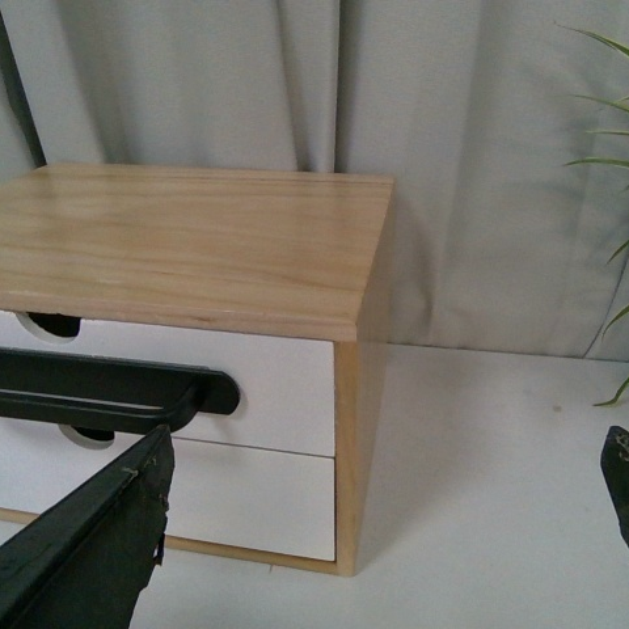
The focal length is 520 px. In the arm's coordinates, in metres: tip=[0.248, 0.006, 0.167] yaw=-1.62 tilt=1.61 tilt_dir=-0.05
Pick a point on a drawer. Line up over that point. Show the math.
Drawer: pixel (288, 380)
Where the gripper would land: (370, 620)
Error right in the image ≈ -0.033 m
Error up in the image ≈ 0.152 m
Image right, in the arm's axes = (cos(yaw), sin(yaw)) = (cos(-1.62), sin(-1.62)) = (-0.049, -0.999)
Image up, in the arm's axes = (-sin(yaw), cos(yaw)) = (0.999, -0.049)
Move = error right × image right + error up × image up = -0.033 × (-0.049, -0.999) + 0.152 × (0.999, -0.049) = (0.153, 0.026) m
New position = tip + move = (0.248, 0.006) + (0.153, 0.026) = (0.401, 0.032) m
Length of the move = √(0.153² + 0.026²) = 0.155 m
Lined up already (within 0.02 m)? 0.155 ≥ 0.02, so no
